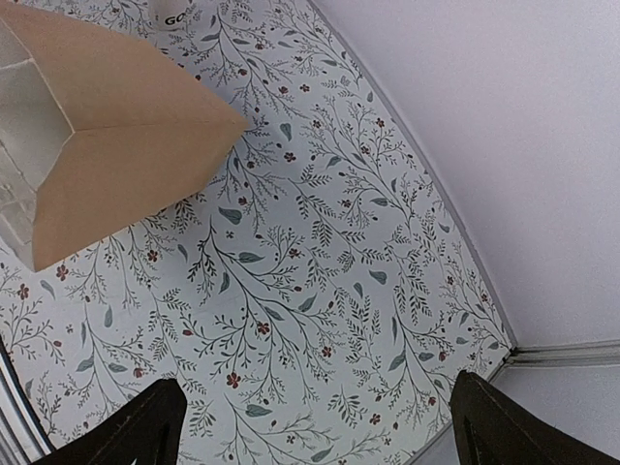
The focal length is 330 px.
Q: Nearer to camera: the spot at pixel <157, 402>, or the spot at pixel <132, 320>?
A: spot at pixel <157, 402>
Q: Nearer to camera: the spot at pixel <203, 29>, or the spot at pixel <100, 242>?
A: spot at pixel <100, 242>
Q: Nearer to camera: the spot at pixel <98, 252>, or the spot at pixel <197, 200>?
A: spot at pixel <98, 252>
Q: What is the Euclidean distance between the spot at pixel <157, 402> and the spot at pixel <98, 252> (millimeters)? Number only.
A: 340
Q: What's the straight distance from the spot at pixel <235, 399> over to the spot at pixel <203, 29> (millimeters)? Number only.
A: 583
